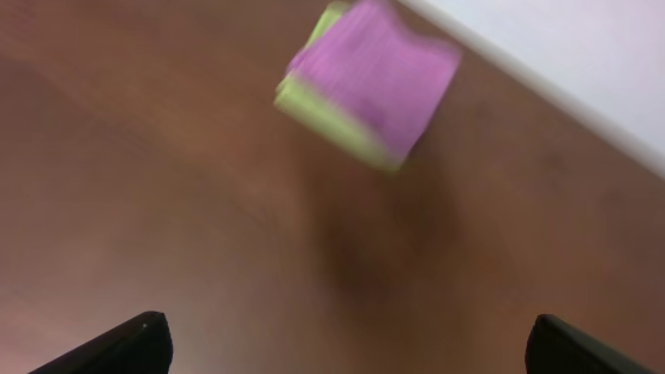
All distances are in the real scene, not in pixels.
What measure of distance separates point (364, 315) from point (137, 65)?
13.33 inches

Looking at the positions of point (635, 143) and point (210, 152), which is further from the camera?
point (635, 143)

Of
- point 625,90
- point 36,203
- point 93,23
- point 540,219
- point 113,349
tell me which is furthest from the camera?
point 625,90

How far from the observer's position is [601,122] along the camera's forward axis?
1.770 feet

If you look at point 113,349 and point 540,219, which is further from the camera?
point 540,219

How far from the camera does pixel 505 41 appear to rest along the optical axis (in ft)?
1.73

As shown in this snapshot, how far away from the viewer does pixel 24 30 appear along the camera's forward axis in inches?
15.30

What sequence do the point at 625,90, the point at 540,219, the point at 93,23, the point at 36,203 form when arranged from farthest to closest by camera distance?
1. the point at 625,90
2. the point at 540,219
3. the point at 93,23
4. the point at 36,203

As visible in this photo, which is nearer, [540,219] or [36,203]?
[36,203]

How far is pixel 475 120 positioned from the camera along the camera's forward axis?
0.48 meters

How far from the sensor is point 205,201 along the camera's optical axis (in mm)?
372

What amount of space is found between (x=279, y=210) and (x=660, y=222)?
0.51 metres

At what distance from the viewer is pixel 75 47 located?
39.5 centimetres

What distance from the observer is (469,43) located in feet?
1.74

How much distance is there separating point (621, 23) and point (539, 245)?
28.0cm

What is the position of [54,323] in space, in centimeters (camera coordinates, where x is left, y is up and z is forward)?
(22.0, -10.8, 31.1)

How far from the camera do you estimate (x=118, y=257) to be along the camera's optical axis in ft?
1.11

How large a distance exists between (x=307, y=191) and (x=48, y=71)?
0.894 ft

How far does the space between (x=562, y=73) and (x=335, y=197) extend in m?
0.37

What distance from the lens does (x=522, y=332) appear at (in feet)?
1.31

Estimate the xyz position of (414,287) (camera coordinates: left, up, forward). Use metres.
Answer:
(-0.083, -0.102, 0.389)

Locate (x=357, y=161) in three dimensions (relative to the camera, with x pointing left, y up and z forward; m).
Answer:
(-0.027, 0.028, 0.424)

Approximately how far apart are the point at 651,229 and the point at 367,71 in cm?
42.6
